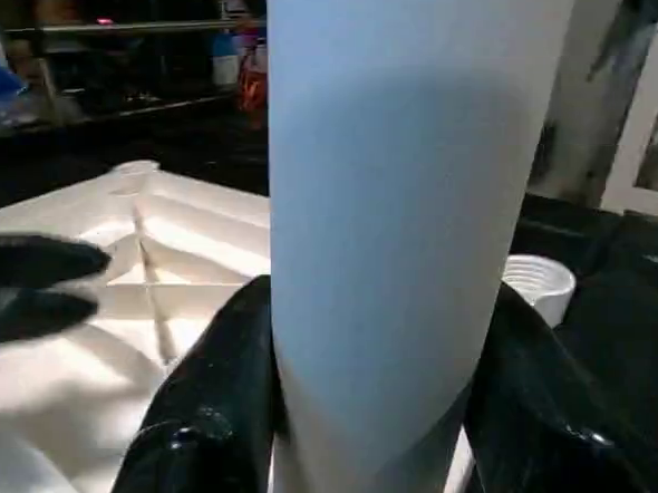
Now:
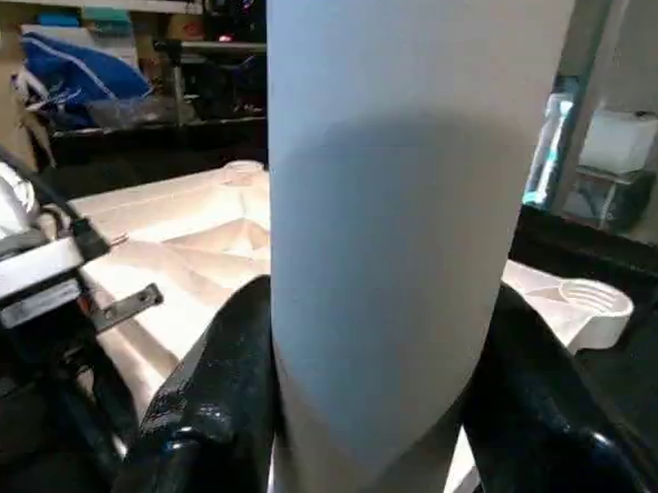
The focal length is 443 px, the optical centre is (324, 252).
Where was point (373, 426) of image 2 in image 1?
moved
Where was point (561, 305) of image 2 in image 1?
hidden
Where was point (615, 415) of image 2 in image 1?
on the gripper
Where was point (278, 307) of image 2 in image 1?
on the gripper
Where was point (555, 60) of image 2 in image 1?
on the gripper
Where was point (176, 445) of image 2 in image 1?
on the gripper
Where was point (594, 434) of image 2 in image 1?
on the gripper
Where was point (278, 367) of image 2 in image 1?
on the gripper
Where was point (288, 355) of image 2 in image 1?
on the gripper
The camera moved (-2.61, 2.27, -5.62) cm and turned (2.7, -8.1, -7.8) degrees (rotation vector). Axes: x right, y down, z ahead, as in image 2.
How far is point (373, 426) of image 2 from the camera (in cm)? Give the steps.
In image 1: it moved, so can't triangulate
Estimated depth ≈ 6.7 cm
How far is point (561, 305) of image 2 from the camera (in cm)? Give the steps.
In image 1: hidden, so can't triangulate
Estimated depth ≈ 38.5 cm
